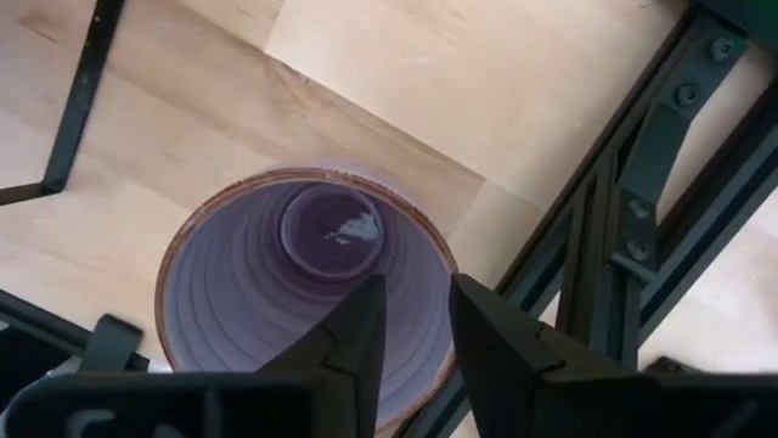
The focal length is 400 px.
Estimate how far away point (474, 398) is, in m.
0.087
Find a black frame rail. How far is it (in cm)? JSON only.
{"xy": [623, 262], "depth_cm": 14.2}
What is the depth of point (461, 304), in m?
0.094
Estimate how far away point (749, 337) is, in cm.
21.7
